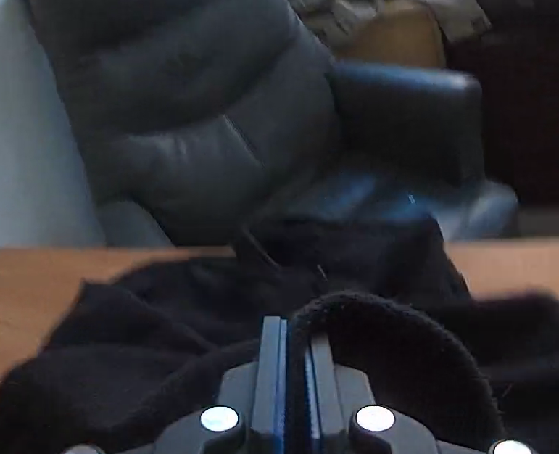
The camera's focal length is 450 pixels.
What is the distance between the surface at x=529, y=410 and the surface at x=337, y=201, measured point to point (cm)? 79.2
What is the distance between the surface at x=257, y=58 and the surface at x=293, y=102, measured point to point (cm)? 14.0
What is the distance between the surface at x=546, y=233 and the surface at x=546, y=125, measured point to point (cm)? 31.7
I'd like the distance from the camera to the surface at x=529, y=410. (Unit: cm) 20.1
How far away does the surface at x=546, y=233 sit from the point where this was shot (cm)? 114.1
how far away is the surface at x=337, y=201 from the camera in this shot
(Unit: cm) 97.8
